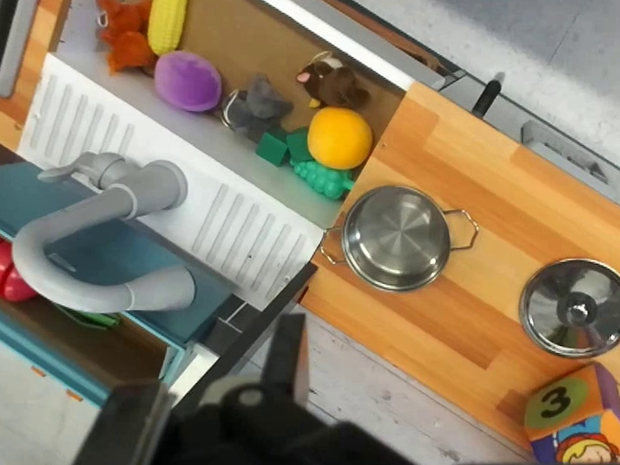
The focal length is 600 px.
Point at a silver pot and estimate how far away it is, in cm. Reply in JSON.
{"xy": [397, 237], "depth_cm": 56.3}
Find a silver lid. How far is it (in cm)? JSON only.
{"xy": [577, 309], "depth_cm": 54.3}
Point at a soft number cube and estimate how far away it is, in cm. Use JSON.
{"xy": [584, 420], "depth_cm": 49.6}
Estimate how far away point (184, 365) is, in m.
0.520
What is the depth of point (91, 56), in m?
0.613
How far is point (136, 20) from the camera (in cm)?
62.0
